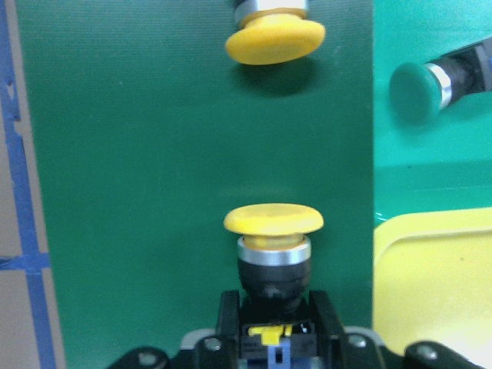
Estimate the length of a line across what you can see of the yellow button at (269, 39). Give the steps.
Actual span: about 3.9 cm
Opposite edges: (226, 48), (324, 28)
Apparent span = sqrt((324 - 226)^2 + (48 - 28)^2) = 100 px
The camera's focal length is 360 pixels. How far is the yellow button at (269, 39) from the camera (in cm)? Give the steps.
Distance = focal length * actual span / apparent span = 360 * 3.9 / 100 = 14.0 cm
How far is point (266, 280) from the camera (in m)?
0.131
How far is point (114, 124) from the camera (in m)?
0.150
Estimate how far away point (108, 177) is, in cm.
15.3
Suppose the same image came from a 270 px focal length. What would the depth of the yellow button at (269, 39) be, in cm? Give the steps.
Distance = focal length * actual span / apparent span = 270 * 3.9 / 100 = 10.5 cm
